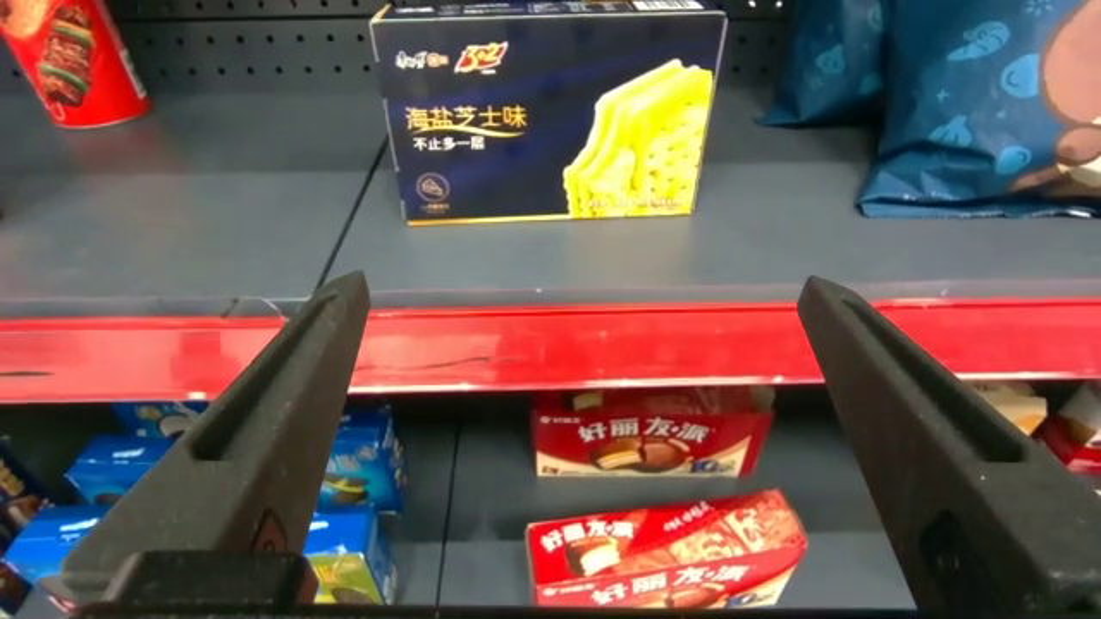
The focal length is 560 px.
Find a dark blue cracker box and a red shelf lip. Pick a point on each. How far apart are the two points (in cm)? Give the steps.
Dark blue cracker box: pixel (547, 95), depth ≈ 28.2 cm
Red shelf lip: pixel (625, 344), depth ≈ 27.9 cm
Gap in the image plane ≈ 13.1 cm
Depth gap = 28.2 - 27.9 = 0.3 cm
Straight-line distance = √(gap in the image plane² + depth gap²) = √(13.1² + 0.3²) = 13.1 cm
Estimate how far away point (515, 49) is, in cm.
26.8
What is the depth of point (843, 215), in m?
0.324
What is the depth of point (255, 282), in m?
0.284
